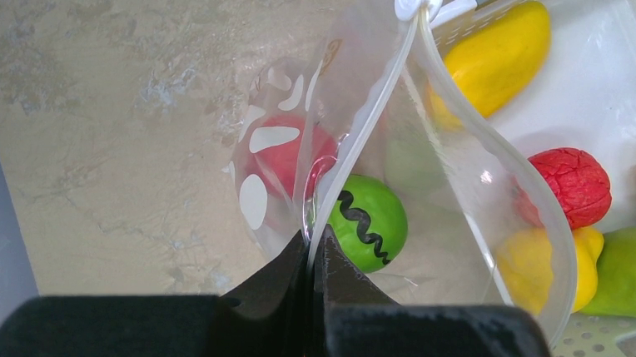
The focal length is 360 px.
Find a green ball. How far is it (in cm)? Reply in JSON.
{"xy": [368, 215], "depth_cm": 27.0}
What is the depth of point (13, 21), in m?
0.389
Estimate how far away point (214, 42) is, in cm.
35.7
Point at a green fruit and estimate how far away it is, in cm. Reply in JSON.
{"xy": [630, 278], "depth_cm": 26.2}
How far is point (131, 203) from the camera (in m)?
0.389
